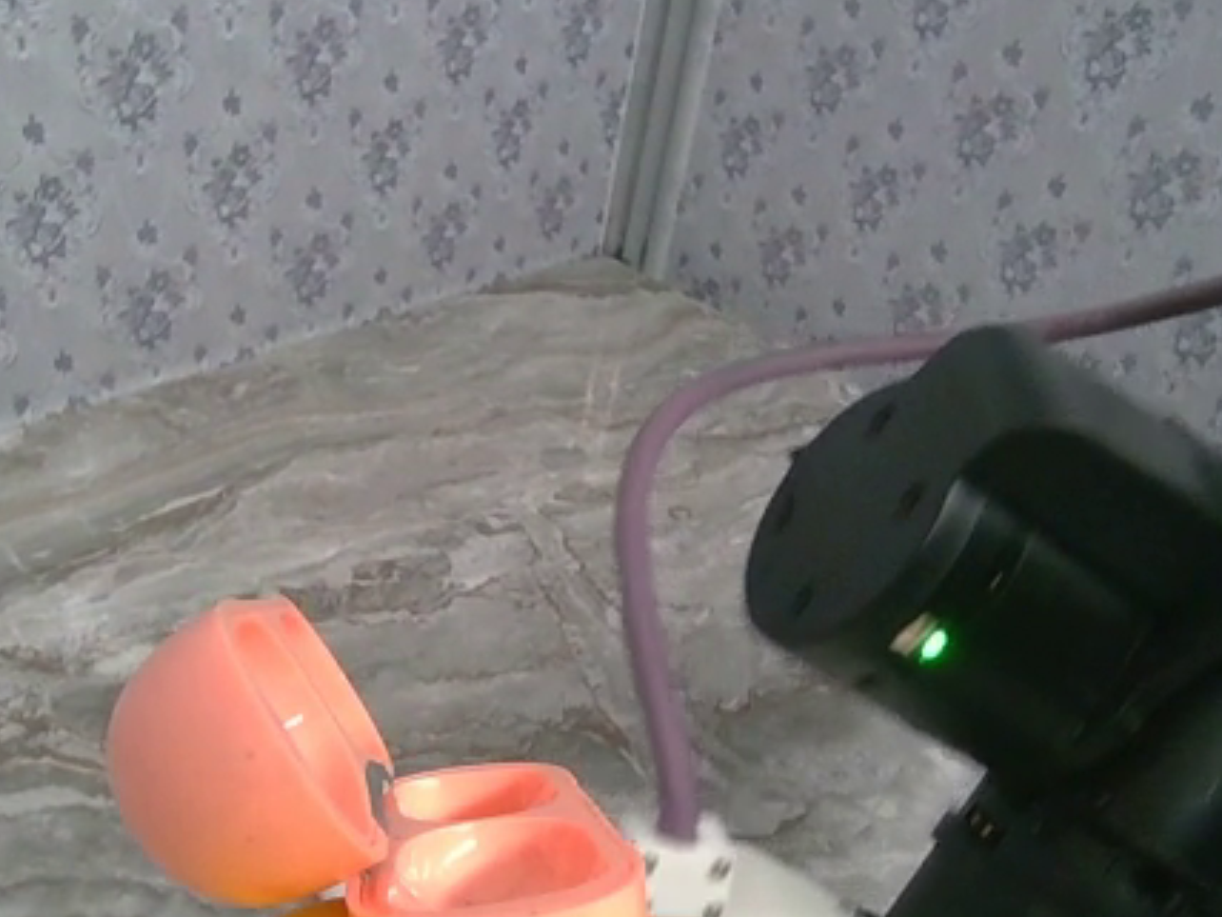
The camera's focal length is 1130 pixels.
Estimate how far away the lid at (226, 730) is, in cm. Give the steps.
Physical span ≈ 2.0 cm
Endpoints: (174, 636), (316, 893)
Span in pixels = sqrt((316 - 174)^2 + (893 - 636)^2) = 294 px
Depth = focal length * physical span / span in pixels = 1130 * 2.0 / 294 = 7.7 cm
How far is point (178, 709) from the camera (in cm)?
7.3
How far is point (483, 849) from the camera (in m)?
0.081
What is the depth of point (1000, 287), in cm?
74.5
